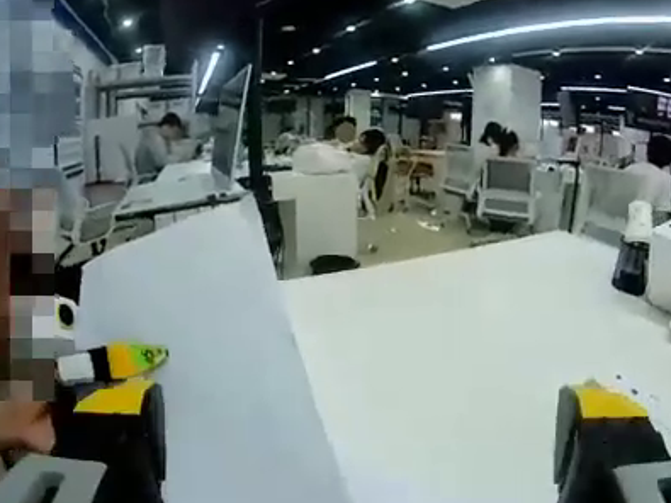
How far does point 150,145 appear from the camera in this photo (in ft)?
10.07

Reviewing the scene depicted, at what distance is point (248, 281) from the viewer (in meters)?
0.28

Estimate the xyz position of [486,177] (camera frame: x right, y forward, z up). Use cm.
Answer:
(119.0, 260.7, 57.7)

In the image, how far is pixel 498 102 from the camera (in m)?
4.52

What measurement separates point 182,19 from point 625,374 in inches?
44.95

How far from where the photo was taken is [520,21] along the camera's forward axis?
9.812ft

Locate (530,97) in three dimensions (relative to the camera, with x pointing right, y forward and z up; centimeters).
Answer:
(294.2, 447.8, 231.5)

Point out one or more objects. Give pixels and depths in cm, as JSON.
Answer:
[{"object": "dark bottle", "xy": [636, 255], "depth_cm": 49.4}]

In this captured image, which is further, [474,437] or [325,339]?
[325,339]

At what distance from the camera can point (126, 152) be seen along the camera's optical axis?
11.243 feet

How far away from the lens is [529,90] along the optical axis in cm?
444.0

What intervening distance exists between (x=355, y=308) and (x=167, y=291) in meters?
0.31

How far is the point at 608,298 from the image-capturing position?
1.659 ft

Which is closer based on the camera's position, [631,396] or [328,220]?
[631,396]

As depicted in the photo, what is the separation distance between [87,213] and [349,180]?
1904 mm

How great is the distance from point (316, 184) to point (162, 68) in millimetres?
3332

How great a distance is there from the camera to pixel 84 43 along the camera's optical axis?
8.928 feet

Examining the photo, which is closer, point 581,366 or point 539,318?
point 581,366
